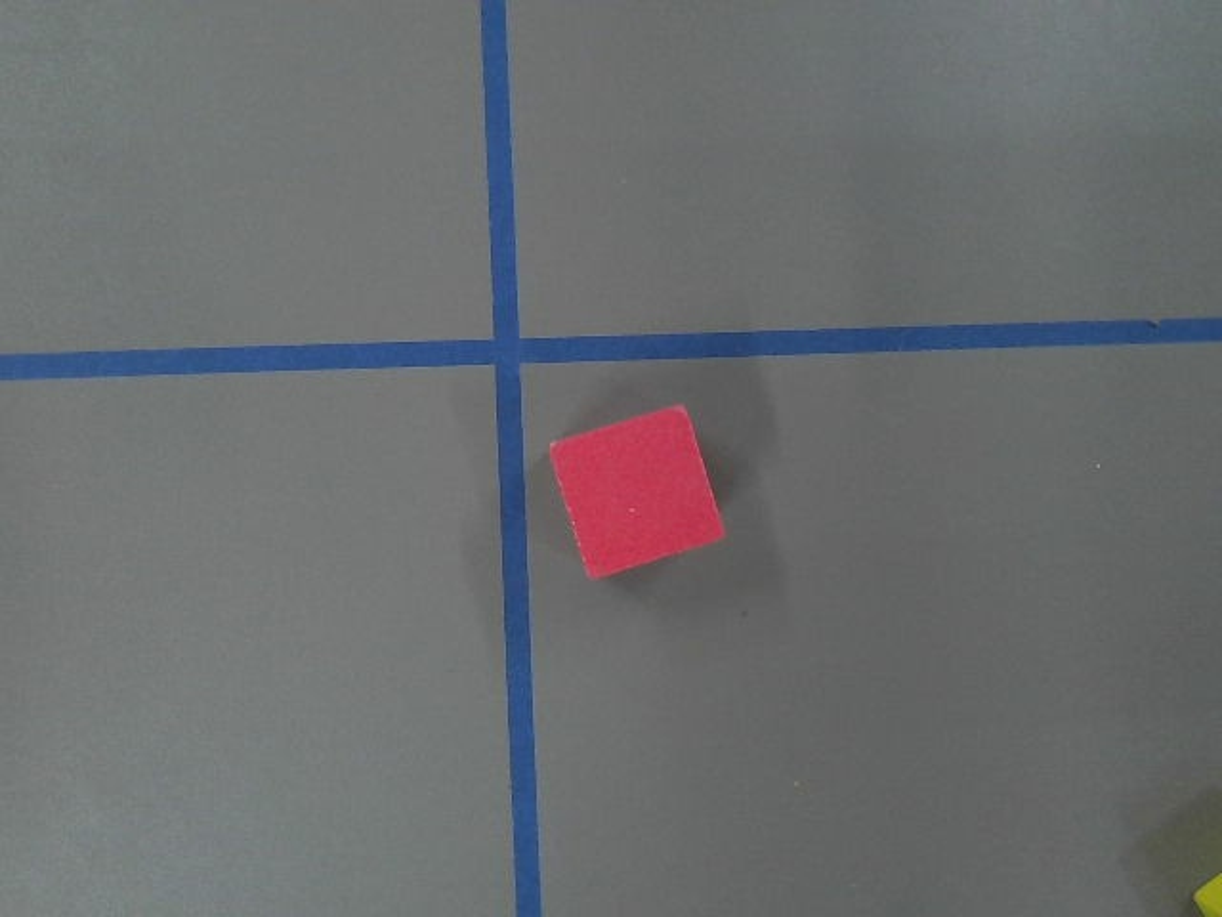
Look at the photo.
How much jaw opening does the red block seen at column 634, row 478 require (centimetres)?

approximately 4.8cm

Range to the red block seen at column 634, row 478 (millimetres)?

approximately 301mm

